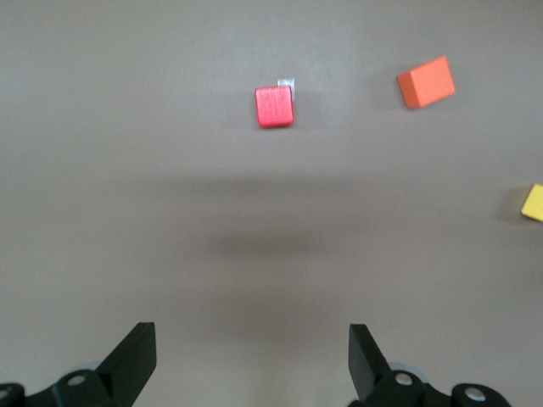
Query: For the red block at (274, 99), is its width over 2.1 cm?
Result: Yep.
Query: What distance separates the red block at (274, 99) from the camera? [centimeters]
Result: Approx. 44.1 cm.
